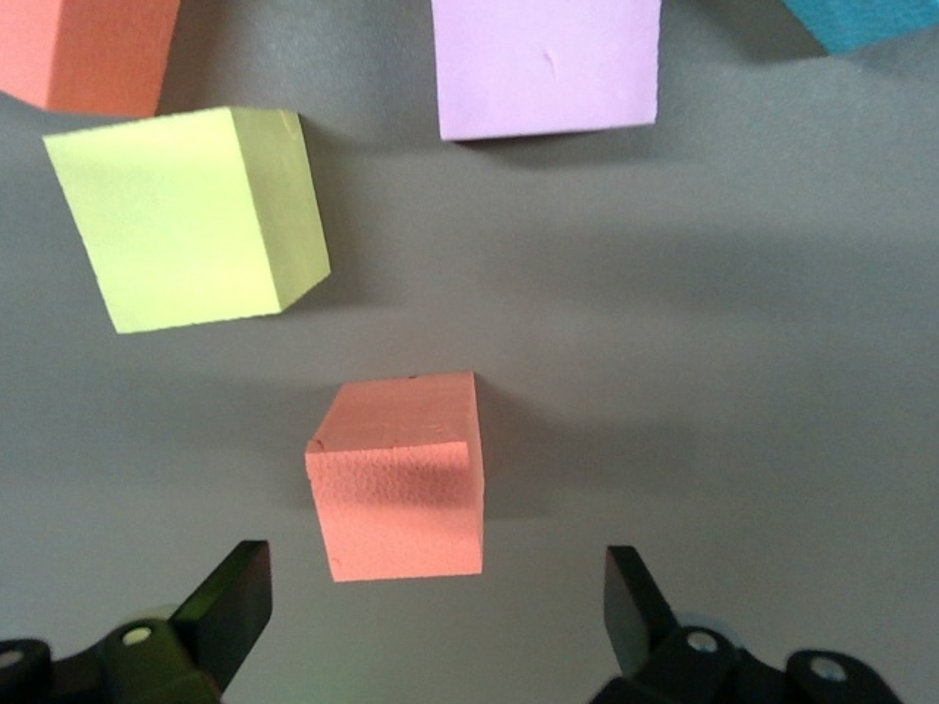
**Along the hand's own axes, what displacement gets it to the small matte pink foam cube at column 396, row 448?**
Left: 0.7 in, then up: 1.1 in, then forward: 1.5 in

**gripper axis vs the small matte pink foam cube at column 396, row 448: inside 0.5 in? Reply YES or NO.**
NO

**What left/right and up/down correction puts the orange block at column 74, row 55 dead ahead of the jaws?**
Left: 4.3 in, then up: 6.0 in

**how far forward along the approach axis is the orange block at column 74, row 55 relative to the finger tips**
0.7 in

